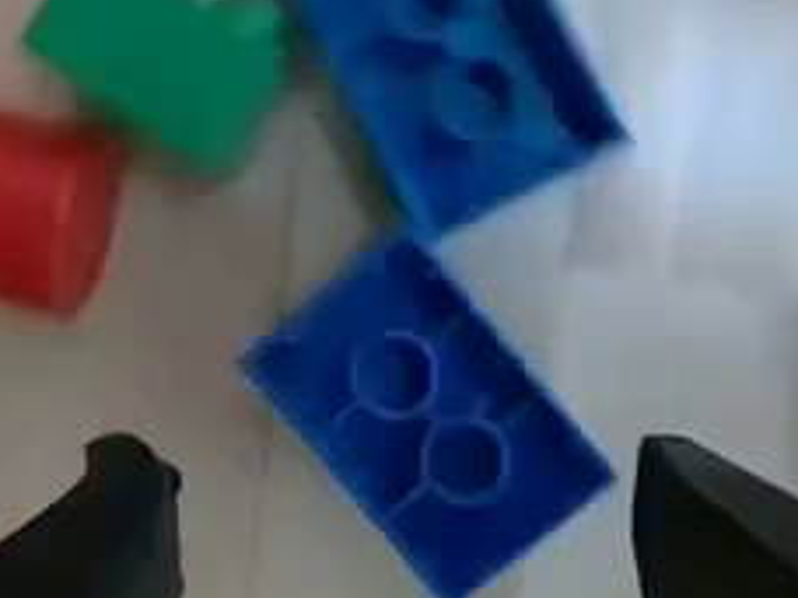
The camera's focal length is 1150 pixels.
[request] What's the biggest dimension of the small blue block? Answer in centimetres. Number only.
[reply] 4.8
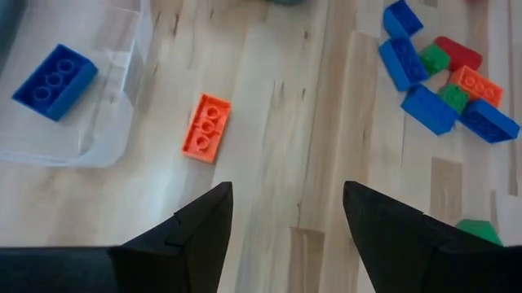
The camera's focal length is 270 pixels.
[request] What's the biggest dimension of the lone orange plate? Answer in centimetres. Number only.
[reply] 6.6
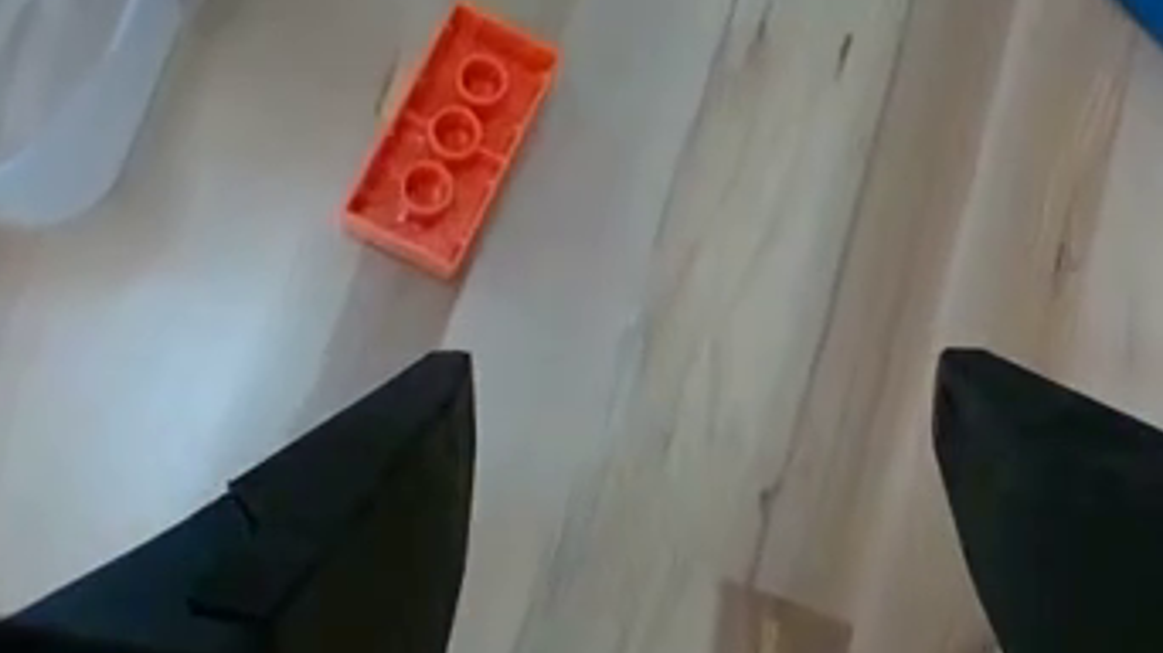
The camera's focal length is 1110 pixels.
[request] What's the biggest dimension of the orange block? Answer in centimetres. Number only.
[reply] 6.7
